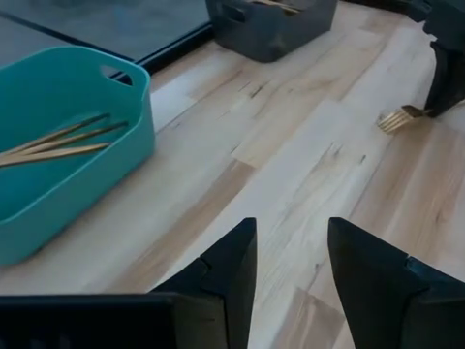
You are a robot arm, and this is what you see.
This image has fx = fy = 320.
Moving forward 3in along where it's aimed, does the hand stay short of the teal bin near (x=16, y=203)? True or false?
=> true
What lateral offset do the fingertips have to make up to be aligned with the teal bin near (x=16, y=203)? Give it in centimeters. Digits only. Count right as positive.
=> -23.8
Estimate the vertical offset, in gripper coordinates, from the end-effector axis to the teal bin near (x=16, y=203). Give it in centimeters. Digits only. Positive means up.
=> -6.4
